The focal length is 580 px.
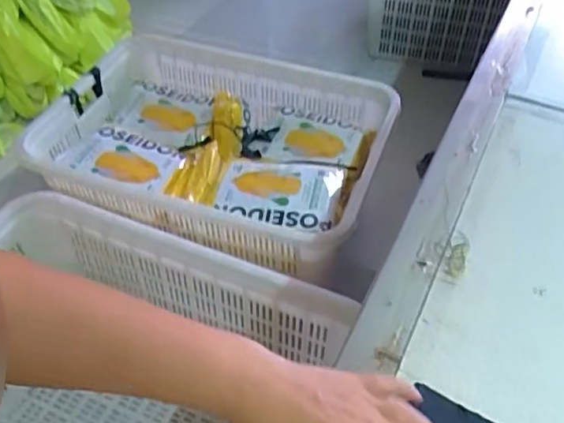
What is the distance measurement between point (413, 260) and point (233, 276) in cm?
58.1

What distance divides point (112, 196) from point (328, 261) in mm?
495

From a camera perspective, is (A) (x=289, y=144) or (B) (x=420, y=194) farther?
(A) (x=289, y=144)

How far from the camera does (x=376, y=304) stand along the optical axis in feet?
1.739

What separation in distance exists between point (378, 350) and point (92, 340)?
0.808 ft

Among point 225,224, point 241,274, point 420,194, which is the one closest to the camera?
point 420,194

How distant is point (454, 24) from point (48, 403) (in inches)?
68.19

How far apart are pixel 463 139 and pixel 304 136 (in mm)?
860

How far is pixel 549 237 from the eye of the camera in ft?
1.912

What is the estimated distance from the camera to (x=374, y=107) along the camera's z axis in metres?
1.536

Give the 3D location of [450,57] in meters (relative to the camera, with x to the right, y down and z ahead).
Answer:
(0.619, -0.565, 2.110)

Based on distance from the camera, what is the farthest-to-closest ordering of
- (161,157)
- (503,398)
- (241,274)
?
(161,157) > (241,274) > (503,398)

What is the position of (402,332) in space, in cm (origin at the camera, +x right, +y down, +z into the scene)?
(10.8, 10.8, 51.4)

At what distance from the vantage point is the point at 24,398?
1.303 meters

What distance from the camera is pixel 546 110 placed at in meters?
0.722

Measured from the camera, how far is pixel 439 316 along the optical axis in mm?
527

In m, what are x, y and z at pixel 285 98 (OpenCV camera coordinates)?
(0.009, -0.313, 1.602)

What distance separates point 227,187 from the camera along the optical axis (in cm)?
134.8

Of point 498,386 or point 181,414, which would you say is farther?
point 181,414

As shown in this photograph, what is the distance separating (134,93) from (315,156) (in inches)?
22.80

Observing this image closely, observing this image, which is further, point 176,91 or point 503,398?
point 176,91

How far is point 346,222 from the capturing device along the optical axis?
1.163m

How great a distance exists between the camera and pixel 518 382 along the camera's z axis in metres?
0.473
